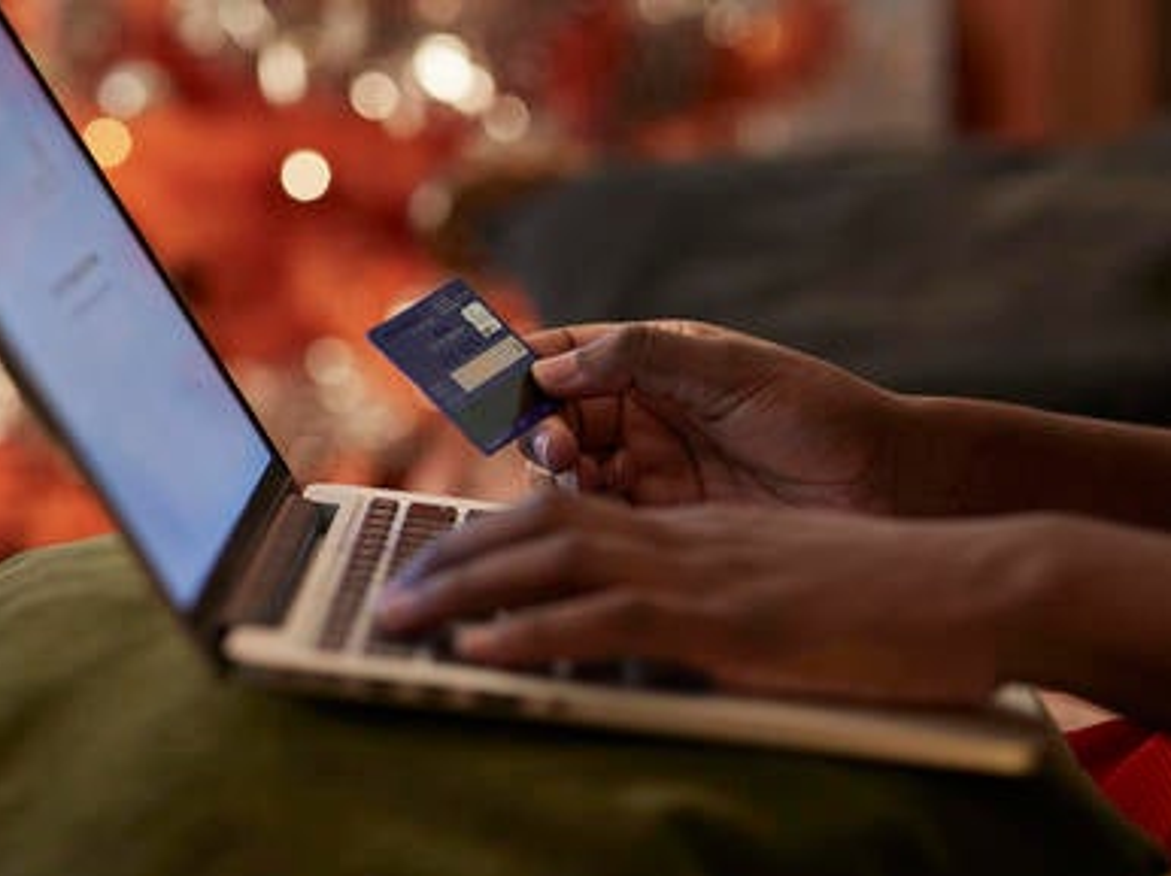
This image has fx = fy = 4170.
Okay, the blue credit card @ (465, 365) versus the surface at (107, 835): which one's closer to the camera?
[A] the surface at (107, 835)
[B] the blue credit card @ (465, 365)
[A]
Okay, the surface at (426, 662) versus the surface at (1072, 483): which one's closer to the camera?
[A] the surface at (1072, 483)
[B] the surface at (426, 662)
[B]
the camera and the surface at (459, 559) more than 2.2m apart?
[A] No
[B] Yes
[A]
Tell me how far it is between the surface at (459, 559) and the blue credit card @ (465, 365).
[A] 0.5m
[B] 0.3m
[B]
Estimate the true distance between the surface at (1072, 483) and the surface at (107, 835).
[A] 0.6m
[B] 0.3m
[A]
